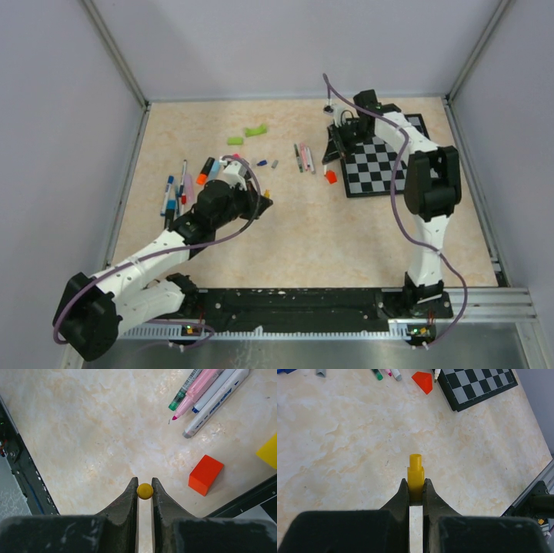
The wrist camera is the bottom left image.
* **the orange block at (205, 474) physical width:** 2.6 cm
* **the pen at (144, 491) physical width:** 1.0 cm
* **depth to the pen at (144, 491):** 11.0 cm
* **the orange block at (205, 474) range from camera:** 20.2 cm
